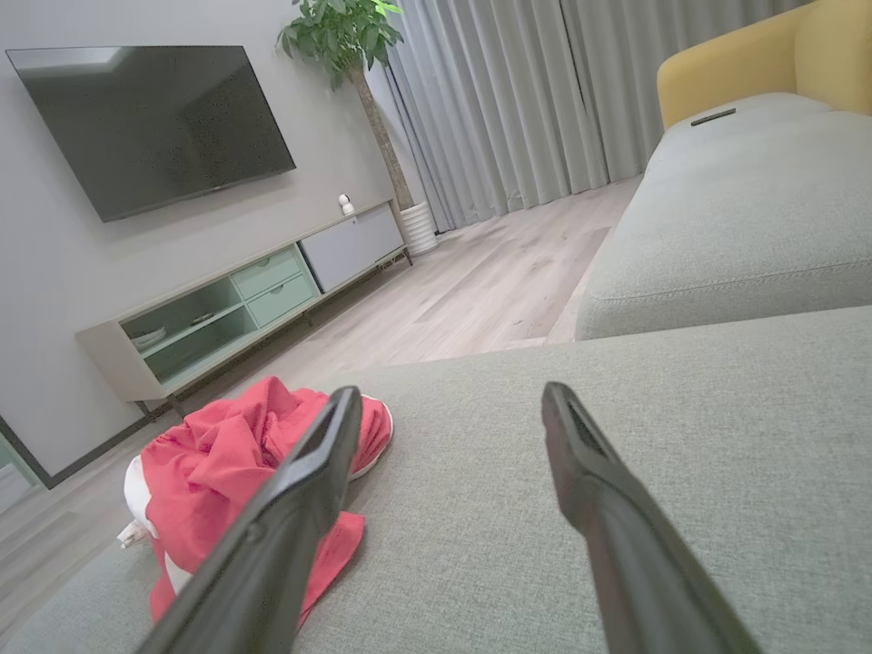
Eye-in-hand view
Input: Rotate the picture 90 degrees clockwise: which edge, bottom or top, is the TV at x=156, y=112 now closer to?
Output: top
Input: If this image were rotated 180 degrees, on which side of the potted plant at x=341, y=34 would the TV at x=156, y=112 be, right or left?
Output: right
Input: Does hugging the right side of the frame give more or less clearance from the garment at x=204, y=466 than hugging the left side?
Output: more
